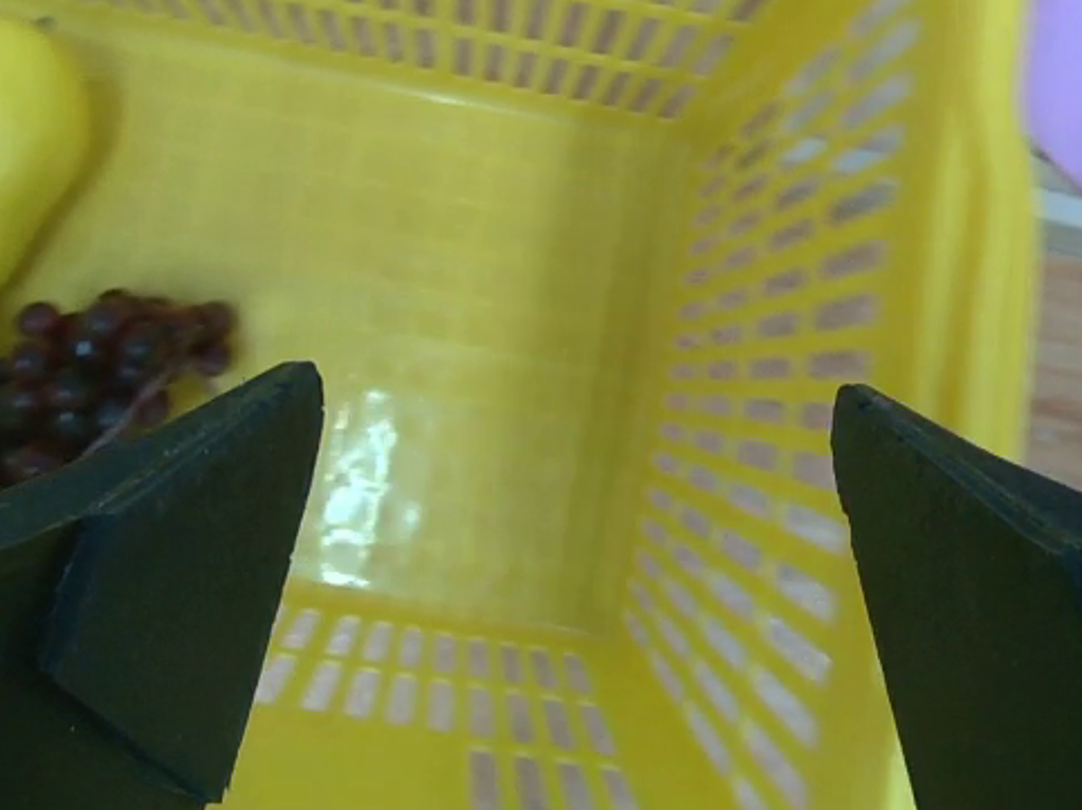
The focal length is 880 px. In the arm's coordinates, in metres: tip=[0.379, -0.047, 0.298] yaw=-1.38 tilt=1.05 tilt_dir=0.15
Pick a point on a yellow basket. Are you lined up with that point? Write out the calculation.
Yellow basket: pixel (560, 75)
Where the gripper would land if lowered vertically: (529, 421)
Offset right in the image ≈ 0.007 m
Offset up in the image ≈ 0.158 m
Image right, in the arm's axes = (cos(yaw), sin(yaw)) = (cos(-1.38), sin(-1.38)) = (0.190, -0.982)
Image up, in the arm's axes = (-sin(yaw), cos(yaw)) = (0.982, 0.190)
Move = offset right × image right + offset up × image up = 0.007 × (0.190, -0.982) + 0.158 × (0.982, 0.190) = (0.156, 0.023) m
Goal = tip + move = (0.379, -0.047) + (0.156, 0.023) = (0.535, -0.024) m
Length of the move = √(0.156² + 0.023²) = 0.158 m
Lined up (within 0.02 m)? 0.158 ≥ 0.02, so no
